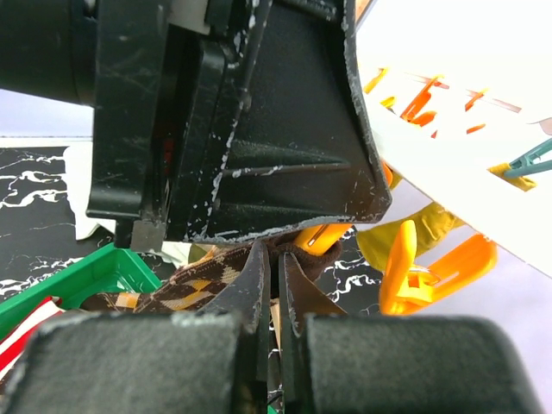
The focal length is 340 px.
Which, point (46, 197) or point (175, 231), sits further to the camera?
point (46, 197)

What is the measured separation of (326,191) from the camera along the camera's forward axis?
11.5cm

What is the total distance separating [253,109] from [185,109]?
0.068 feet

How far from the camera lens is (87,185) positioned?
48.3 cm

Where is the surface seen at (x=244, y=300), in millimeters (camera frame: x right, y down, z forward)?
(-9, 23, 87)

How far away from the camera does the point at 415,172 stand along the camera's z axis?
0.381ft

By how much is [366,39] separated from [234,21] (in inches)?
27.59

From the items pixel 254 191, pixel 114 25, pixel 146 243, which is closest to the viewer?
pixel 114 25

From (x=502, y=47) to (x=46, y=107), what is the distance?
720mm

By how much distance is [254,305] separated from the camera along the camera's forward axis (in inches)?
3.31

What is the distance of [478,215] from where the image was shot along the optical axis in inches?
4.08

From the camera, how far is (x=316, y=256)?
0.149 metres

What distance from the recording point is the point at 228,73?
2.57 inches

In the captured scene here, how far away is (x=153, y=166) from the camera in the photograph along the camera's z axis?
8.3 cm

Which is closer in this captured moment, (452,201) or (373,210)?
(452,201)

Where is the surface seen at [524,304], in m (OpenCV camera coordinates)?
(0.367, 0.141, 0.499)

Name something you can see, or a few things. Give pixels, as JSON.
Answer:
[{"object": "brown argyle sock", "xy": [194, 289]}]

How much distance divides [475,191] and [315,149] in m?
0.052
